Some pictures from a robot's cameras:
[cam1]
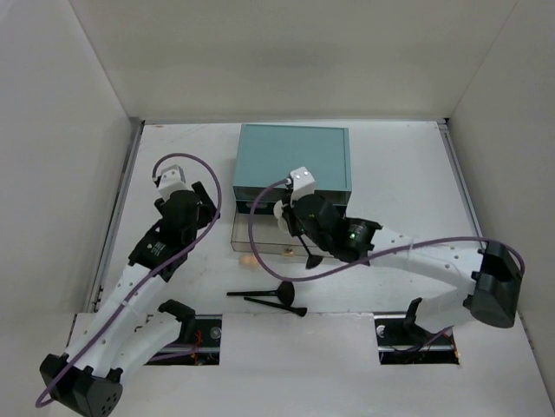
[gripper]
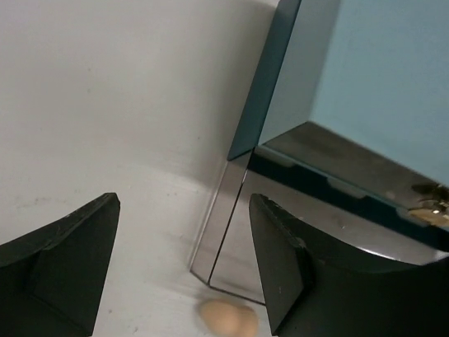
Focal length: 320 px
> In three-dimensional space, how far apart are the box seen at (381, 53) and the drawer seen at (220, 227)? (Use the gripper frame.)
0.223 m
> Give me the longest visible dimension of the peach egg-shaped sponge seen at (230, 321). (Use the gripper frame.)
0.062 m
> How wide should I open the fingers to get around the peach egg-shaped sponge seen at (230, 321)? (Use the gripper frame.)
0.035 m
